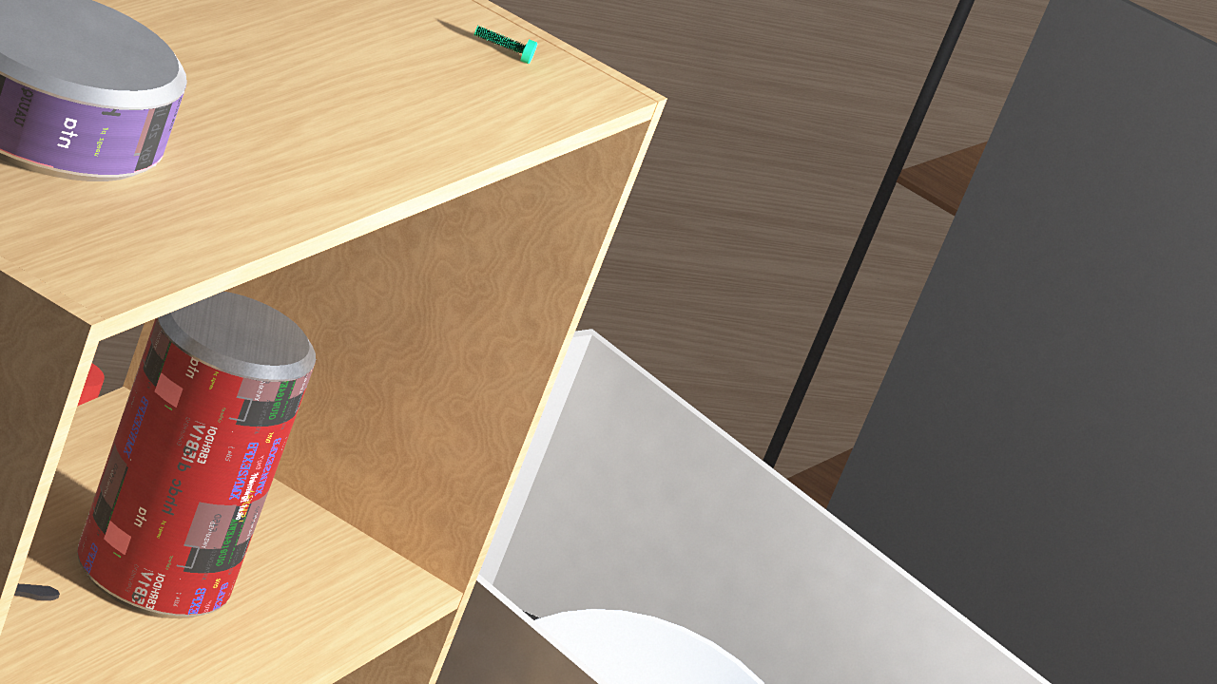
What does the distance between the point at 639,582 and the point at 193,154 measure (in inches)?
28.01

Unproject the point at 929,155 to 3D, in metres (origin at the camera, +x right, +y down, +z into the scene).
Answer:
(0.520, -0.303, 5.906)

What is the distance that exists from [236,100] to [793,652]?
64.1cm

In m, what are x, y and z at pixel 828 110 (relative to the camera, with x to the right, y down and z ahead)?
(0.357, -0.376, 5.923)

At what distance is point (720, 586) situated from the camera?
1.91 metres

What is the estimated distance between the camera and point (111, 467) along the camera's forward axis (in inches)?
57.91

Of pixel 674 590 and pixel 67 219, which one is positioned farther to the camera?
pixel 674 590

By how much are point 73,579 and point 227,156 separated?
0.27 metres

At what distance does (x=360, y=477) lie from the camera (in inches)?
62.92

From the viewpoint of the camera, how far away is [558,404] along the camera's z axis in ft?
6.45

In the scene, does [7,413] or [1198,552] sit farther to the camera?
[1198,552]

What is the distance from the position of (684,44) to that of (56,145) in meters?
4.77

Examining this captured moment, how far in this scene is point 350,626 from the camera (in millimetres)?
1529

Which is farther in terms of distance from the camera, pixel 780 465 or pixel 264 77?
pixel 780 465

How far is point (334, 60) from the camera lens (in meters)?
1.41

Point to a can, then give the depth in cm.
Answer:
(195, 455), 144.6 cm

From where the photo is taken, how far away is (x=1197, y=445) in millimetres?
1877

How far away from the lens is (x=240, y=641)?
1.49 metres
